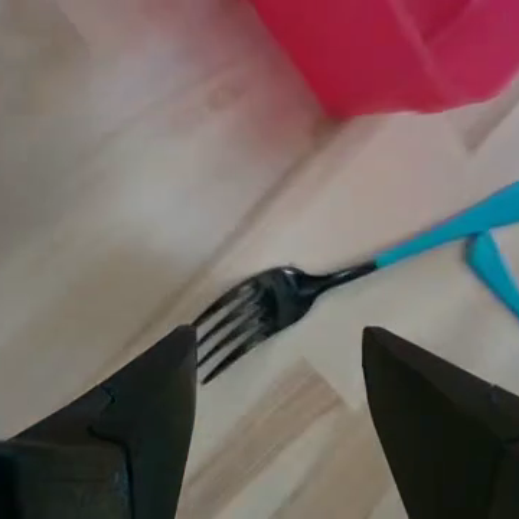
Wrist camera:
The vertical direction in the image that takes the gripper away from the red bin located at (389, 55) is down.
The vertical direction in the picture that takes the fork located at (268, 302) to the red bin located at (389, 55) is up.
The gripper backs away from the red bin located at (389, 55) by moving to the left.
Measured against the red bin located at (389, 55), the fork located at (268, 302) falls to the left in the image.
